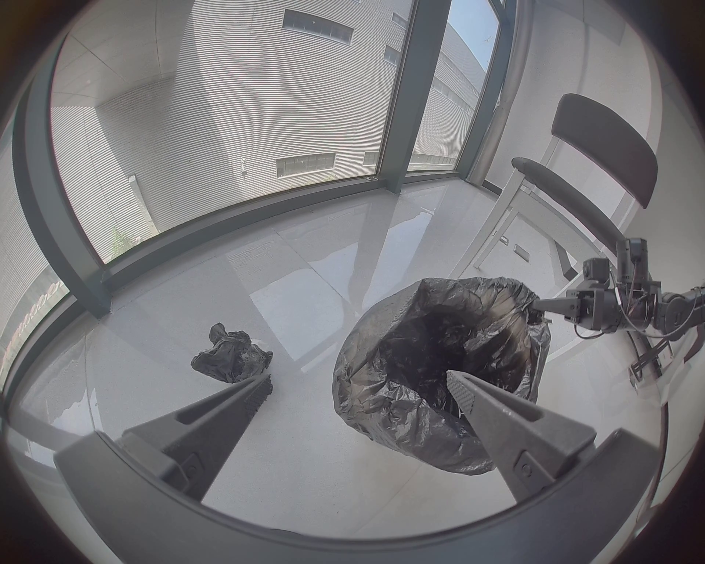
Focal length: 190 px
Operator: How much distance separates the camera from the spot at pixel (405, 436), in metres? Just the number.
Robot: 0.136
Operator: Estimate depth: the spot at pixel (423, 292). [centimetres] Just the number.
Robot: 20.2
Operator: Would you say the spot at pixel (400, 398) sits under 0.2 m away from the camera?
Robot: yes
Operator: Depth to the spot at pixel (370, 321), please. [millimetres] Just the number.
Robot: 203
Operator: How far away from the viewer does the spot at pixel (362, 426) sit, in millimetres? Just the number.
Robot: 160
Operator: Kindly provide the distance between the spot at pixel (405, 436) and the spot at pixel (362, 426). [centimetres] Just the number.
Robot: 4.4
